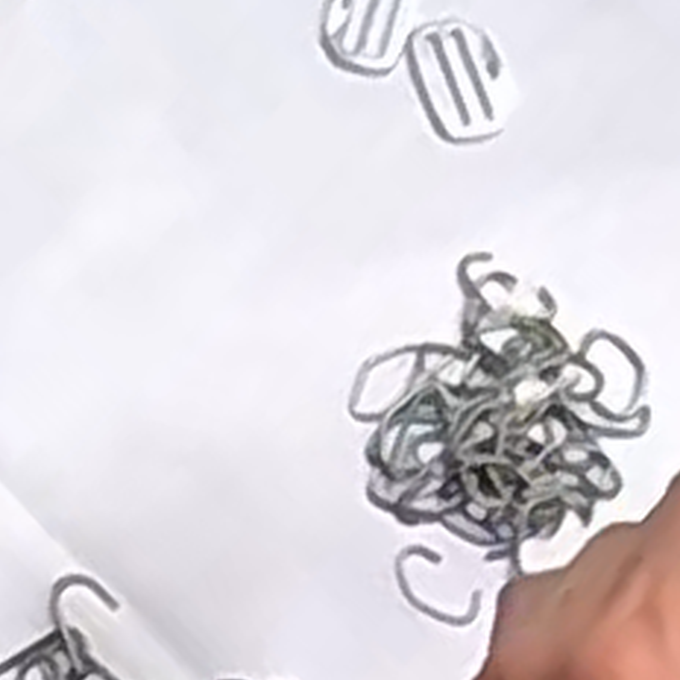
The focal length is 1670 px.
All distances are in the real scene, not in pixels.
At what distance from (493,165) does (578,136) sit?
31 millimetres

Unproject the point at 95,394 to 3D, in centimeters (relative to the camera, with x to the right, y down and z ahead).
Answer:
(-7.4, 1.6, 50.0)

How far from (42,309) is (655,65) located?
21.8 cm

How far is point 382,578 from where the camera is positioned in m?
0.475

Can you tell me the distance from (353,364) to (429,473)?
0.043 metres

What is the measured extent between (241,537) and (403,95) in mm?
163

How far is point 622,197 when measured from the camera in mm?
534

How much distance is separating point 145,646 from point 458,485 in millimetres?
102

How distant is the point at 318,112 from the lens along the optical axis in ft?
1.801

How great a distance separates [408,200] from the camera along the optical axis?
53.0 centimetres

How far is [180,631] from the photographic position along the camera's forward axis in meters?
0.465

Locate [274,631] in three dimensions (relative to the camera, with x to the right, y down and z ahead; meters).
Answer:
(-0.018, 0.082, 0.466)

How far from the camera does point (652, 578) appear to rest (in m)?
0.284

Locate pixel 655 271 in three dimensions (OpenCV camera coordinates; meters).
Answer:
(0.096, -0.021, 0.520)

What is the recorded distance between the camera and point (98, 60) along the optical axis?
1.825 feet

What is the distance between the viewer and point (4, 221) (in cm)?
52.6

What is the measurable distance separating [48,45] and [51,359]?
11.9cm

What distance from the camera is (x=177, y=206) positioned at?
0.530 m
